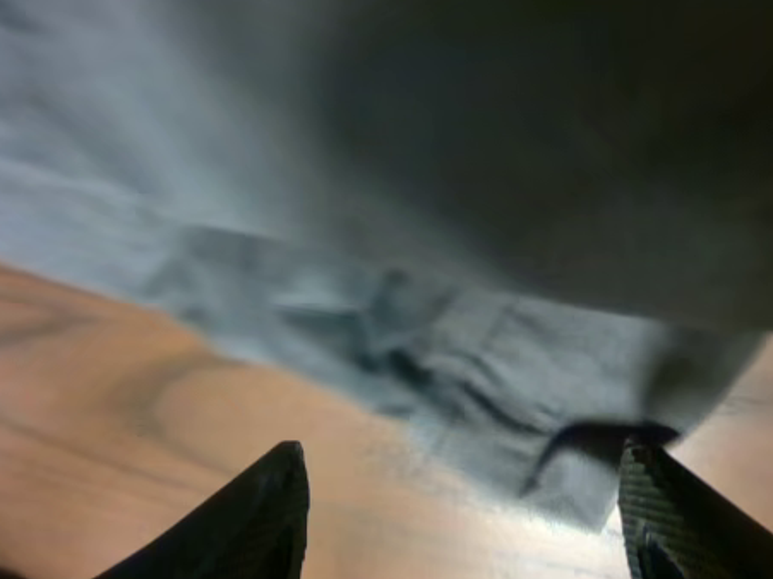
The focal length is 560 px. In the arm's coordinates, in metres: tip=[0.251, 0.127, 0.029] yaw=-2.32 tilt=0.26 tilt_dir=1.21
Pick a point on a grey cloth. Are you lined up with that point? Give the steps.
Grey cloth: pixel (112, 173)
Going straight down, the gripper lands at: (502, 343)
Offset right in the picture ~ -0.096 m
Offset up in the picture ~ 0.033 m
Picture right, in the arm's axes = (cos(yaw), sin(yaw)) = (cos(-2.32), sin(-2.32)) = (-0.681, -0.732)
Picture up, in the arm's axes = (-sin(yaw), cos(yaw)) = (0.732, -0.681)
Move = offset right * picture right + offset up * picture up = -0.096 * (-0.681, -0.732) + 0.033 * (0.732, -0.681) = (0.090, 0.048) m
Goal = tip + move = (0.251, 0.127) + (0.090, 0.048) = (0.341, 0.175) m
Length of the move = sqrt(0.090**2 + 0.048**2) = 0.102 m
Lined up (within 0.02 m)? 0.102 >= 0.02, so no
